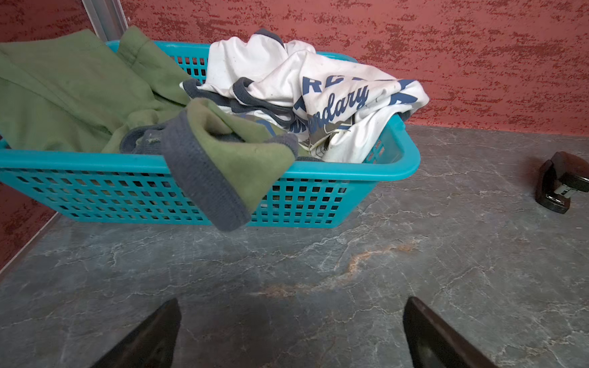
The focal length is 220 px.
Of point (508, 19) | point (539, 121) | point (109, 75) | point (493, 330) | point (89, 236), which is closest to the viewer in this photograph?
point (493, 330)

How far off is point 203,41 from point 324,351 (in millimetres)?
429

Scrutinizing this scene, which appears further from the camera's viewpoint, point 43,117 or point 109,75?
point 109,75

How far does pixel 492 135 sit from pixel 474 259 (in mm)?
293

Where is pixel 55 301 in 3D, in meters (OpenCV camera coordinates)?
(-0.193, 0.089, 0.179)

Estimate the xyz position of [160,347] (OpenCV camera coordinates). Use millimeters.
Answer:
(-48, 55, 81)

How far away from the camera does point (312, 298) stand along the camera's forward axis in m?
0.196

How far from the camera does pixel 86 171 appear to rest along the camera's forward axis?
6.15 inches

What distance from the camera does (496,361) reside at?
173 millimetres

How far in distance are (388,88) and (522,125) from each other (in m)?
0.464

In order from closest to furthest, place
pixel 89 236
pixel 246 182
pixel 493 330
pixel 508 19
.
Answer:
pixel 246 182
pixel 493 330
pixel 89 236
pixel 508 19

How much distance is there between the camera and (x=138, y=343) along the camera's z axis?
0.070 meters

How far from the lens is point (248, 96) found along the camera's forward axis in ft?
0.831

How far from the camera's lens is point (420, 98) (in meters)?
0.206

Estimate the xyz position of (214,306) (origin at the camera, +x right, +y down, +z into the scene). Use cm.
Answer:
(-6.6, 9.5, 18.6)

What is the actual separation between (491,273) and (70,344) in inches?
14.27

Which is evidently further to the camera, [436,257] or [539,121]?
[539,121]

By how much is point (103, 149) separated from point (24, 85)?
70mm

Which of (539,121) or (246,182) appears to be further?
(539,121)

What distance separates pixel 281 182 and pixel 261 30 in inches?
10.53

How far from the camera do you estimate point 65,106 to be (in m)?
0.206

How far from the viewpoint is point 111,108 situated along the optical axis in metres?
0.247

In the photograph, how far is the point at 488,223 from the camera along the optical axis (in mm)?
268
